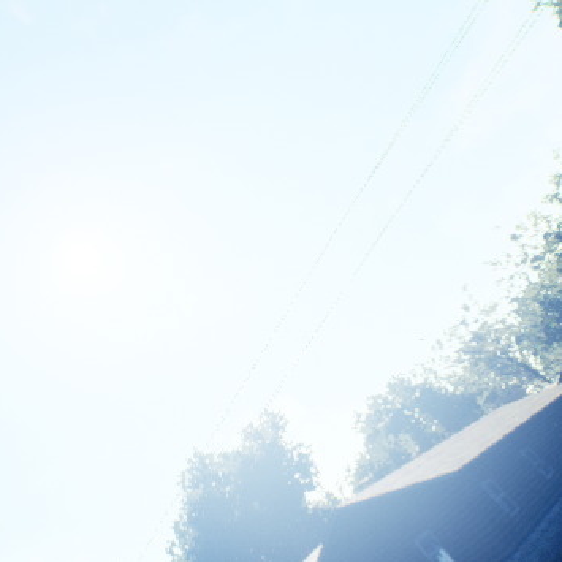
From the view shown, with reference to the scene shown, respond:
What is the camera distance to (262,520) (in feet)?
212

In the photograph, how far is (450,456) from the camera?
24.4m

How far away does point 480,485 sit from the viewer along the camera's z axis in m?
22.4

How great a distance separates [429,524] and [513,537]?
122 inches

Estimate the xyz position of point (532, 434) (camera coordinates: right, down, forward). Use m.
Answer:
(13.18, 8.36, 28.32)

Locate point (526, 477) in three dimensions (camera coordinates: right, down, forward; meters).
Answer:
(11.27, 9.33, 24.65)

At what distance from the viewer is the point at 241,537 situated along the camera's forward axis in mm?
70471

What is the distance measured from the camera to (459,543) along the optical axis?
68.5 ft

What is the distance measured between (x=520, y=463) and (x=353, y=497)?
815 cm

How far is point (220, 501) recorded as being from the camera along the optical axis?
2949 inches

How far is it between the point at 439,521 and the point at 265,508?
47.1m

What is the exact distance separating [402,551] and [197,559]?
59782 mm

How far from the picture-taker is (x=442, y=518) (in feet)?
69.9

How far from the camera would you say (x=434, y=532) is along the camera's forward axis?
21.5 meters

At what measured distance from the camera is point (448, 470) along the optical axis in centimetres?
2053

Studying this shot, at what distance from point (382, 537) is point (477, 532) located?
4530mm

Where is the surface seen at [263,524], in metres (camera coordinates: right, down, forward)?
(-2.74, 33.49, 67.06)
